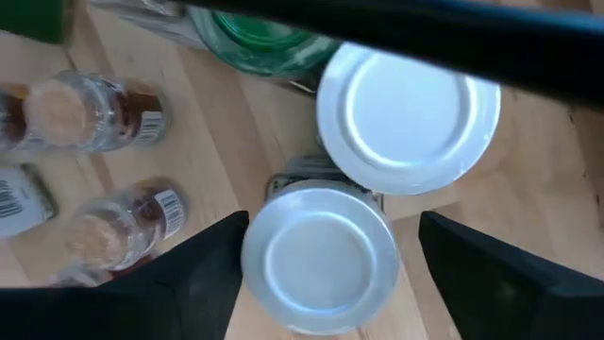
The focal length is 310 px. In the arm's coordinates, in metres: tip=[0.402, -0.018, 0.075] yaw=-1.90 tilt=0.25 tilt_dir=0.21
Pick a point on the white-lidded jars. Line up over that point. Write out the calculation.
White-lidded jars: pixel (320, 262)
Where the gripper would land: (334, 223)
Offset right in the image ≈ -0.003 m
Offset up in the image ≈ -0.003 m
Image right, in the arm's axes = (cos(yaw), sin(yaw)) = (cos(-1.90), sin(-1.90)) = (-0.323, -0.946)
Image up, in the arm's axes = (-sin(yaw), cos(yaw)) = (0.946, -0.323)
Move = offset right × image right + offset up × image up = -0.003 × (-0.323, -0.946) + (-0.003) × (0.946, -0.323) = (-0.002, 0.004) m
Goal = tip + move = (0.402, -0.018) + (-0.002, 0.004) = (0.400, -0.014) m
Distance to move = √((-0.002)² + 0.004²) = 0.004 m
Lined up to begin with (within 0.02 m)? 0.004 < 0.02, so yes
